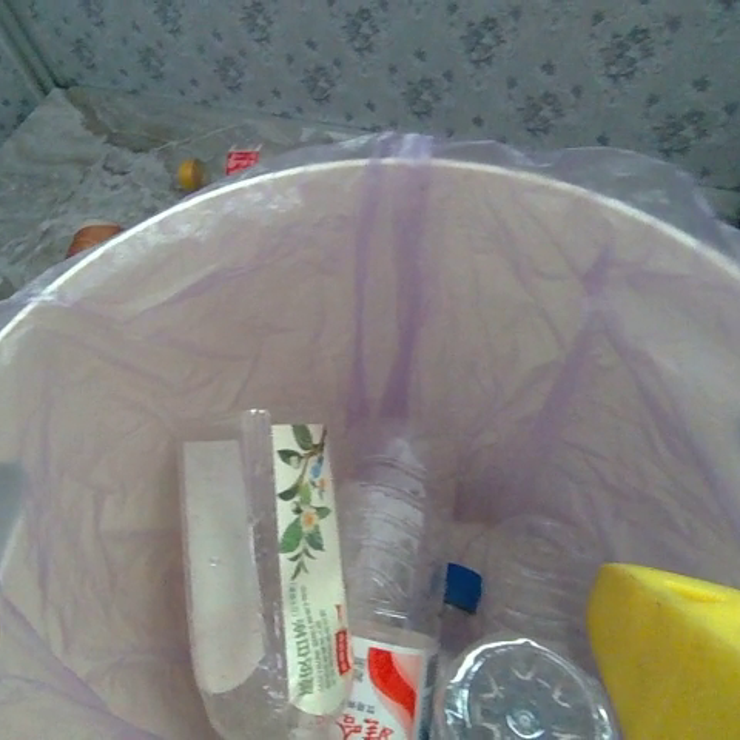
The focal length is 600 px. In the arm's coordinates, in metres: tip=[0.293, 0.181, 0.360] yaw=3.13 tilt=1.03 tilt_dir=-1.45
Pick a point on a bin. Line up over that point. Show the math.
Bin: pixel (99, 278)
Spot straight below the gripper: (395, 700)
Error right in the picture ≈ -0.075 m
Error up in the picture ≈ 0.120 m
Picture right, in the arm's axes = (cos(yaw), sin(yaw)) = (cos(3.13), sin(3.13)) = (-1.000, 0.012)
Picture up, in the arm's axes = (-sin(yaw), cos(yaw)) = (-0.012, -1.000)
Move = error right × picture right + error up × picture up = -0.075 × (-1.000, 0.012) + 0.120 × (-0.012, -1.000) = (0.074, -0.121) m
Target = tip + move = (0.293, 0.181) + (0.074, -0.121) = (0.367, 0.060) m
Length of the move = √(0.074² + (-0.121)²) = 0.142 m
Lined up already (within 0.02 m)? 0.142 ≥ 0.02, so no
